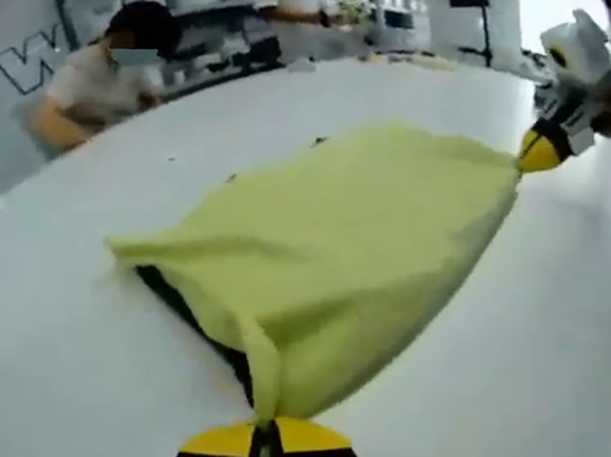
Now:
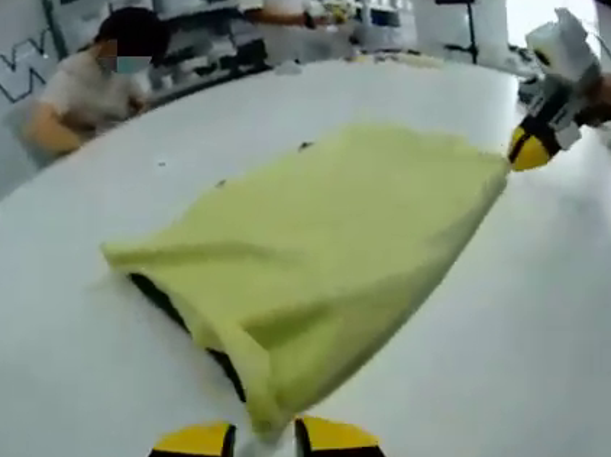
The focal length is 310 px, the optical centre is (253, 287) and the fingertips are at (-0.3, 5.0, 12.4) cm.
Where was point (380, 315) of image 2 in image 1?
[395, 316]
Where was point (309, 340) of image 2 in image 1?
[323, 338]
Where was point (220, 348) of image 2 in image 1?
[236, 345]
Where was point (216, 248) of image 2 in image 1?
[228, 242]
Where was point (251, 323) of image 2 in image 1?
[267, 319]
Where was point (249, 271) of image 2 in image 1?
[264, 266]
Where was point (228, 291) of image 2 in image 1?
[242, 286]
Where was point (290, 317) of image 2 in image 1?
[305, 314]
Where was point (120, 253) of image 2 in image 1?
[127, 246]
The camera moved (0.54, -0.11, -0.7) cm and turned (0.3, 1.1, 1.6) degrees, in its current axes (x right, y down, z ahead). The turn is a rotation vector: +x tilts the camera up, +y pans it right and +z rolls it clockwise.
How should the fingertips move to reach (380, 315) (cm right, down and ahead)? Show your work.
Same point in image 1: (395, 316)
Lens distortion: too large to triangulate
Depth ≈ 15.2 cm
Right of the camera ≈ 6.6 cm
Down from the camera ≈ 1.5 cm
From the fingertips = (right, down, depth) - fingertips = (6.6, 1.5, 15.2) - (-0.3, 5.0, 12.4) = (6.9, -3.5, 2.8) cm
Would closing now pinch that exact spot? no
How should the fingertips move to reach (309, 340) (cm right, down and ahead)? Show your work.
Same point in image 1: (323, 338)
Lens distortion: too large to triangulate
Depth ≈ 14.7 cm
Right of the camera = (x - centre x) · depth / focal length = (309 - 253) · 14.7 / 310 = 2.7 cm
Down from the camera = (y - centre y) · depth / focal length = (340 - 287) · 14.7 / 310 = 2.5 cm
From the fingertips = (right, down, depth) - fingertips = (2.7, 2.5, 14.7) - (-0.3, 5.0, 12.4) = (3.0, -2.5, 2.3) cm
Would closing now pinch that exact spot? no
